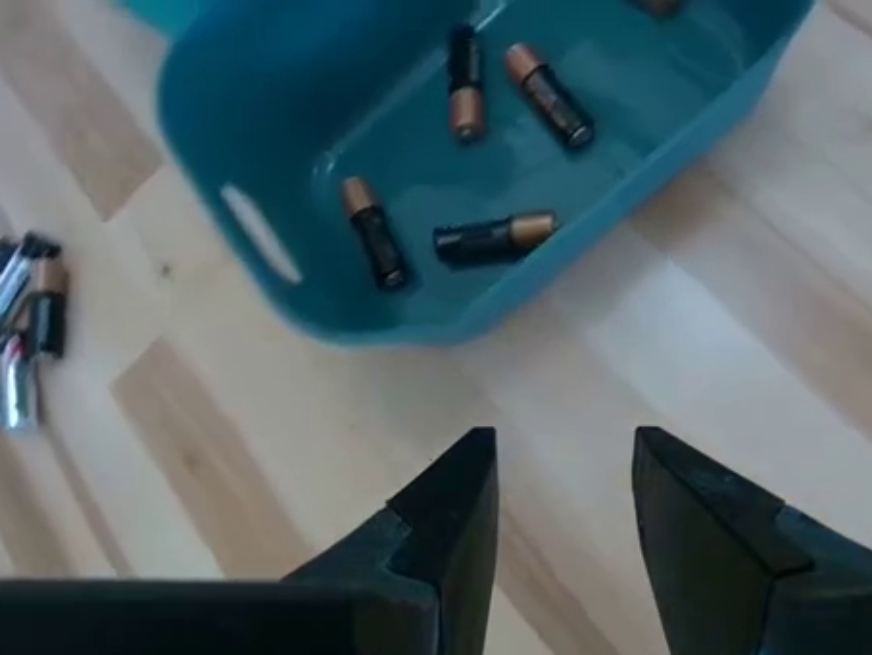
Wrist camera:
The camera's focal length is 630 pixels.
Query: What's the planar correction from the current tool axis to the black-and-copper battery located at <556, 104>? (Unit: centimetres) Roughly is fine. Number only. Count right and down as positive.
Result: [1, -6]
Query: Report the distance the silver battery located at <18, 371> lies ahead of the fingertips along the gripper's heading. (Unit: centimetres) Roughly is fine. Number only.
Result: 18
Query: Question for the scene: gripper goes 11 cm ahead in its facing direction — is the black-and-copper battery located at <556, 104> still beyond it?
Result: Yes
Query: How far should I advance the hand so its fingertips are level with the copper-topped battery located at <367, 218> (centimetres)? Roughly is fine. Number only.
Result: 17
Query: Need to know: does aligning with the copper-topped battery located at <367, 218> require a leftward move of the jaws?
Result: Yes
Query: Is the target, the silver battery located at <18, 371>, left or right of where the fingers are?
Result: left
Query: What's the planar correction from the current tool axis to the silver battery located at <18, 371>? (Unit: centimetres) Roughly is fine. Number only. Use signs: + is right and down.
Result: [-25, 6]
